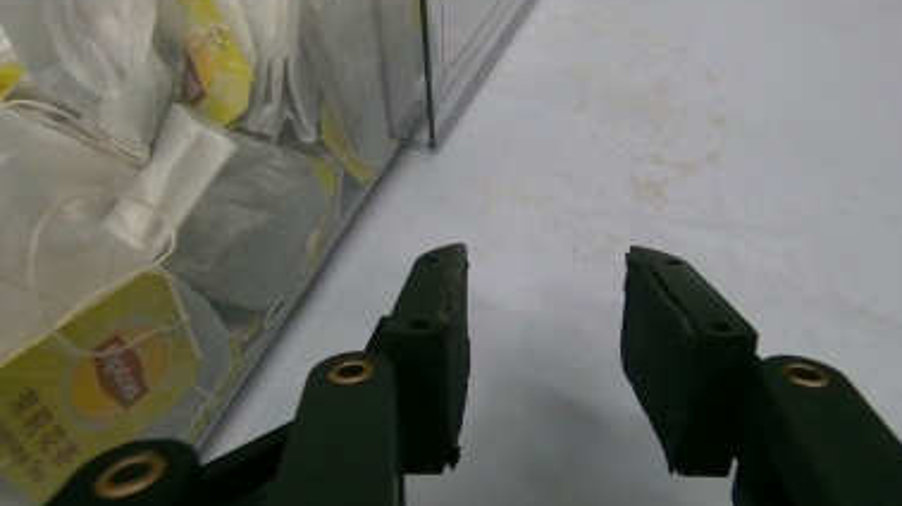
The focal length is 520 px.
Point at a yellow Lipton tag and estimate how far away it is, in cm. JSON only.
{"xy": [215, 75], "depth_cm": 10.3}
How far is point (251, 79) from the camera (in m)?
0.103
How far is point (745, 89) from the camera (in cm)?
20.3
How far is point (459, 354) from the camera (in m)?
0.084
